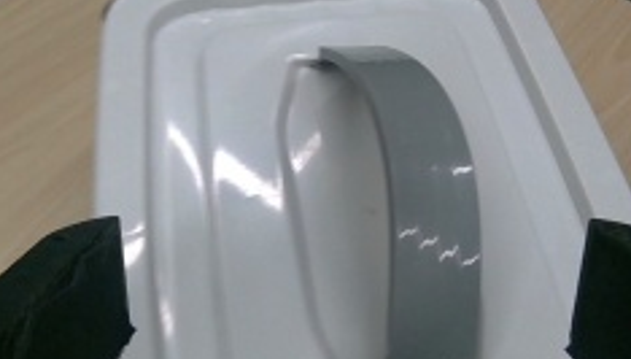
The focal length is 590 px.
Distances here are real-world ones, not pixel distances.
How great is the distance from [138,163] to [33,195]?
0.174 metres

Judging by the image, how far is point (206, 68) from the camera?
8.55 inches

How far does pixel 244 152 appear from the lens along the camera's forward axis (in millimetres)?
201

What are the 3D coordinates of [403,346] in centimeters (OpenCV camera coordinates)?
(2.3, 4.3, 15.0)

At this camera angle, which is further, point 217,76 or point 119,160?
point 217,76

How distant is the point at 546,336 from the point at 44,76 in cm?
33.5

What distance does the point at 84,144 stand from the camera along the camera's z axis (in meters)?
0.351

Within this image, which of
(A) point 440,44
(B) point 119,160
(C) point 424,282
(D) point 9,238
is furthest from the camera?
(D) point 9,238

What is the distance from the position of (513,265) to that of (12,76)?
33.1 centimetres

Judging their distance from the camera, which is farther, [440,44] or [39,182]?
[39,182]

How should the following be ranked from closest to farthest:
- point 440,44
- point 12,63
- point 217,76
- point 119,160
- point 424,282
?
1. point 424,282
2. point 119,160
3. point 217,76
4. point 440,44
5. point 12,63

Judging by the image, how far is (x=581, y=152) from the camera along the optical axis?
205 mm

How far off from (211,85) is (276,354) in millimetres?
100

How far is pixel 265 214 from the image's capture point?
19.0 centimetres

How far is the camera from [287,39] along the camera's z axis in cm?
22.7

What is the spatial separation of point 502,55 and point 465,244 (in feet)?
0.369

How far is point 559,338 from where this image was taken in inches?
6.94

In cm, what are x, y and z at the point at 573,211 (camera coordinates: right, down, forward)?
(8.7, 1.1, 20.0)

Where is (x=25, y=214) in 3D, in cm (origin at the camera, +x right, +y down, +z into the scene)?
(-16.4, 2.0, 32.5)

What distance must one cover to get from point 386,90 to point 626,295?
9.6 cm

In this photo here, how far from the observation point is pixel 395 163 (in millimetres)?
153

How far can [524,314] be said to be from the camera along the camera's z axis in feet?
0.588
